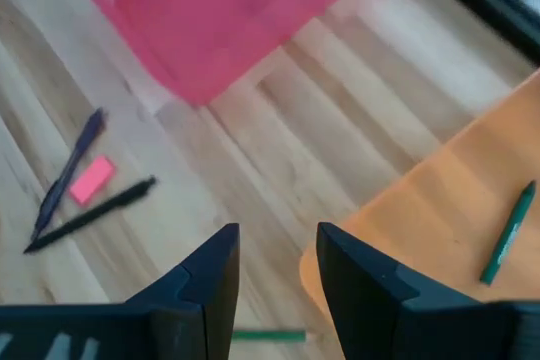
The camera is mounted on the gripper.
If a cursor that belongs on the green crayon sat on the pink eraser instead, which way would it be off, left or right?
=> left
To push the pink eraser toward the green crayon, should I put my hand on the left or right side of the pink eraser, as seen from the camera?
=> left
